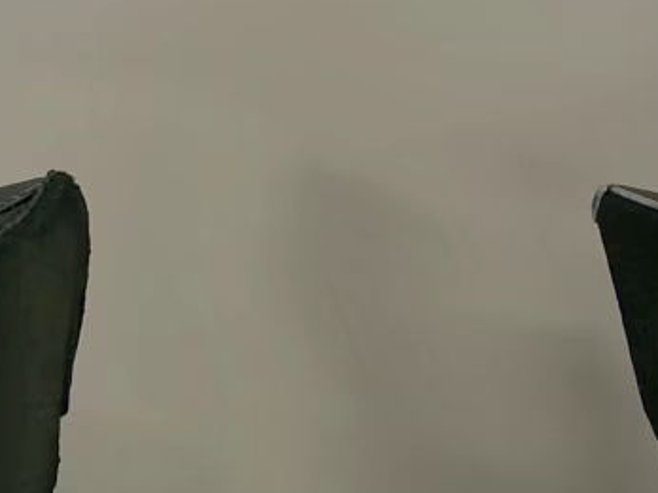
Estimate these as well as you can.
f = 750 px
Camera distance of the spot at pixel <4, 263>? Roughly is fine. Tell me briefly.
The spot at pixel <4, 263> sits 7 cm from the camera.
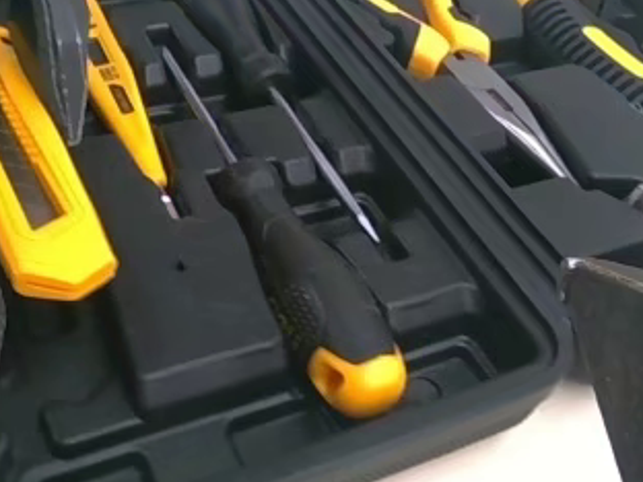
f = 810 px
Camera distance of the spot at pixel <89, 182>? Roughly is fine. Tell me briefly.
The spot at pixel <89, 182> sits 23 cm from the camera.
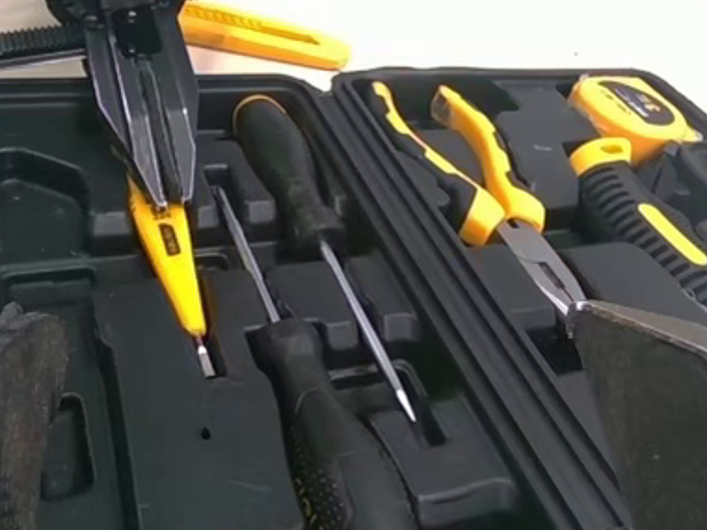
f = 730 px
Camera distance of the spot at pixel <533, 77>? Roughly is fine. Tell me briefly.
The spot at pixel <533, 77> sits 36 cm from the camera.
